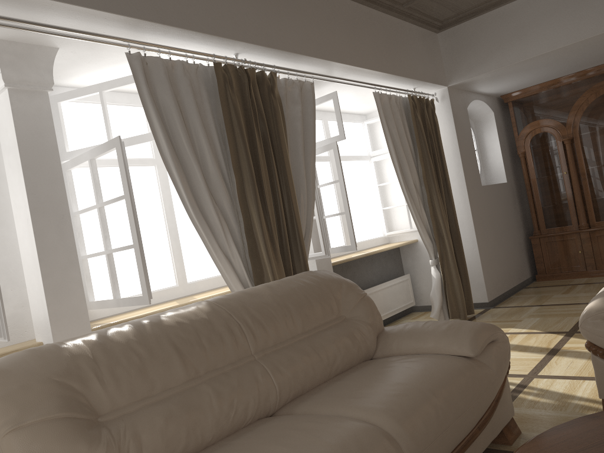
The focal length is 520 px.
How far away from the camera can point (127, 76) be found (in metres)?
3.14

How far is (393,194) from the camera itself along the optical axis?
19.3 ft

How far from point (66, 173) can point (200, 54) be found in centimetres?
110

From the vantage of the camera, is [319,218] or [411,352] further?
[319,218]

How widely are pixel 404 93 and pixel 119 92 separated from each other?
264 centimetres

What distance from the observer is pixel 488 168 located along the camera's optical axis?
6.39 metres

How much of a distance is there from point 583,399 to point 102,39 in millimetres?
3121

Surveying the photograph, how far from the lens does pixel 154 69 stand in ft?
9.37

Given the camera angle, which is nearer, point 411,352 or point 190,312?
point 190,312

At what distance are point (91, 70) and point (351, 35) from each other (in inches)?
78.2

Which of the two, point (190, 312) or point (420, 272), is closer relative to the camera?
point (190, 312)

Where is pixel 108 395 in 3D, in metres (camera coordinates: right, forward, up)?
(-0.60, 1.61, -0.52)

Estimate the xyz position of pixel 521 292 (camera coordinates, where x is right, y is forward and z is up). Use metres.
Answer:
(2.45, 5.84, -0.73)

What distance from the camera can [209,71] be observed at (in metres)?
3.15

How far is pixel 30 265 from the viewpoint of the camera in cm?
266

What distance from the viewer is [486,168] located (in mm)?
6403

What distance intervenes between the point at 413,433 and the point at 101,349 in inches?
41.6

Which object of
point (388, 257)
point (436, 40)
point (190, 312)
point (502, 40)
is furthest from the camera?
point (388, 257)

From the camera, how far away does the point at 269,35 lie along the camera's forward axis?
3347 mm

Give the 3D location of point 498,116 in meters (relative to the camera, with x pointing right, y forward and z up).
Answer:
(2.40, 6.38, 1.34)

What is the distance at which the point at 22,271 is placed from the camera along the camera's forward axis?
113 inches

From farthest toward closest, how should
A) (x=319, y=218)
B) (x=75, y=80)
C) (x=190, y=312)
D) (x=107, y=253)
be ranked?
1. (x=319, y=218)
2. (x=75, y=80)
3. (x=107, y=253)
4. (x=190, y=312)

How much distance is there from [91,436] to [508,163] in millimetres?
5970
